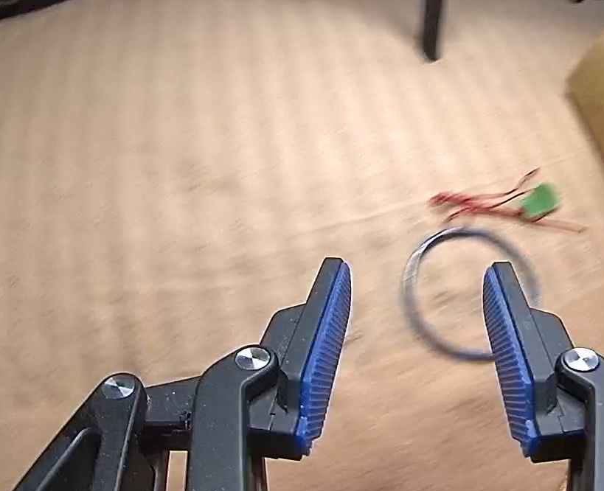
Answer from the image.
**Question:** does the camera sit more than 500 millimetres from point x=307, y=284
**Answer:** nope

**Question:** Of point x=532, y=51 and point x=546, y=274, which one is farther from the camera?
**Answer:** Point x=532, y=51, by depth.

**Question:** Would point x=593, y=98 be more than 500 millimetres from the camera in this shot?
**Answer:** nope

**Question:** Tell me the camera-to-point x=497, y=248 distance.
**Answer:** Depth: 225 millimetres.

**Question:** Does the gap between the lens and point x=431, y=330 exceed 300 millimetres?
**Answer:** nope

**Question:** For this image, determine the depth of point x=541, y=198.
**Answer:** 237 millimetres from the camera.

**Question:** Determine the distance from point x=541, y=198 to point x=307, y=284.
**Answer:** I get 144 millimetres.

